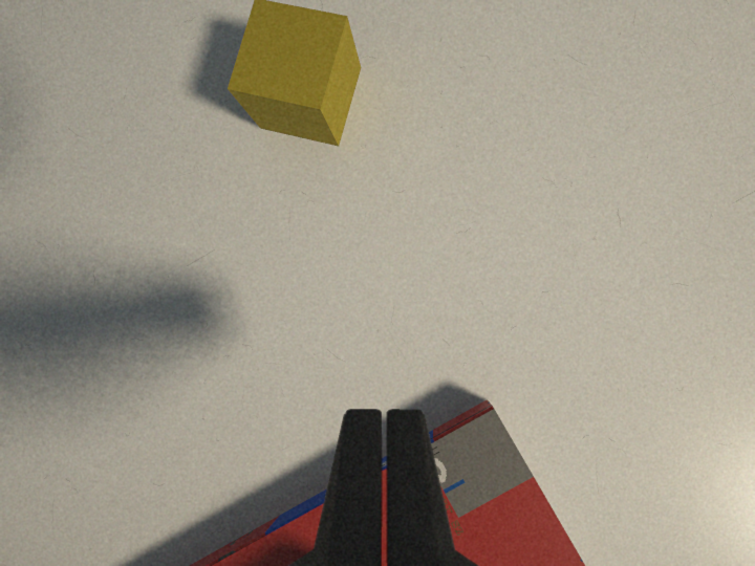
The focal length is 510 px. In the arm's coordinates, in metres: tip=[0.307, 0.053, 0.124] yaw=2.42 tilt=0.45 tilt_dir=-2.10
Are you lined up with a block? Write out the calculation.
Block: pixel (297, 70)
Going straight down, the gripper lands at: (406, 400)
Error right in the picture ≈ -0.038 m
Error up in the picture ≈ 0.125 m
Picture right, in the arm's axes = (cos(yaw), sin(yaw)) = (cos(2.42), sin(2.42)) = (-0.751, 0.661)
Picture up, in the arm's axes = (-sin(yaw), cos(yaw)) = (-0.661, -0.751)
Move = error right * picture right + error up * picture up = -0.038 * (-0.751, 0.661) + 0.125 * (-0.661, -0.751) = (-0.054, -0.119) m
Target = tip + move = (0.307, 0.053) + (-0.054, -0.119) = (0.253, -0.066) m
Distance to move = sqrt((-0.054)^2 + (-0.119)^2) = 0.131 m
Lined up (within 0.02 m)? 0.131 >= 0.02, so no
